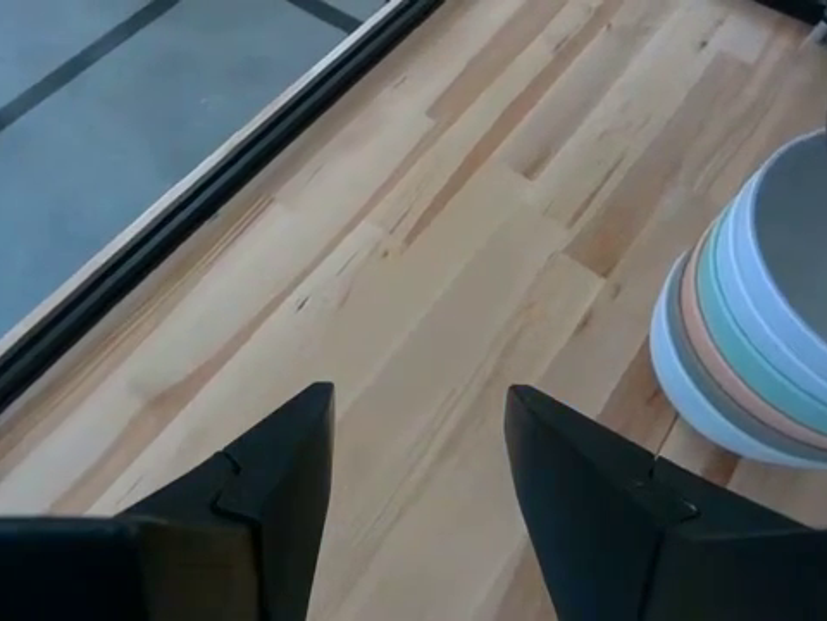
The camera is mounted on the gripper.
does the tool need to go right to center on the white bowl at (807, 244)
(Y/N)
Y
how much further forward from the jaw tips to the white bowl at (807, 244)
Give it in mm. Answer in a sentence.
The forward distance from the fingertips along the gripper's pointing direction to the white bowl at (807, 244) is 156 mm.
